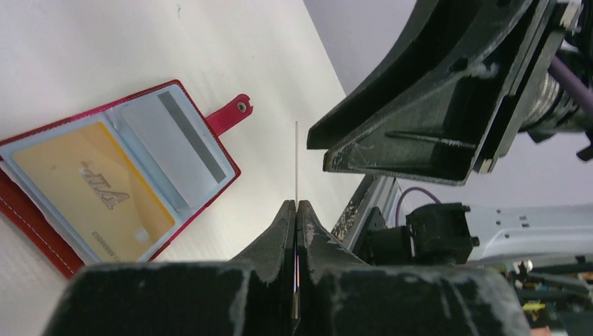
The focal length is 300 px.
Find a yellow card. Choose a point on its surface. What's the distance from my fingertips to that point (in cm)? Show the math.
Where the fingertips would meet: pixel (297, 206), depth ≈ 14.9 cm
Yellow card: pixel (79, 167), depth ≈ 17.6 cm
Forward = object depth - fingertip depth = 17.6 - 14.9 = 2.7 cm
Right of the fingertips ≈ -12.9 cm
Down from the fingertips ≈ -1.9 cm
Total distance = √(forward² + right² + down²) = √(2.7² + (-12.9)² + (-1.9)²) = 13.3 cm
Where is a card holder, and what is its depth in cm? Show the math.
Location: (120, 171)
Edges: (114, 103), (165, 245)
Apparent size = √((165 - 114)² + (245 - 103)²) = 151 px
True size ≈ 10.5 cm
Distance from the camera = focal length · true size / apparent size = 300 · 10.5 / 151 = 20.9 cm
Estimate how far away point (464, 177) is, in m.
0.167
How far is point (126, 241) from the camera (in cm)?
18.5
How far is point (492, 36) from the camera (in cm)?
13.6
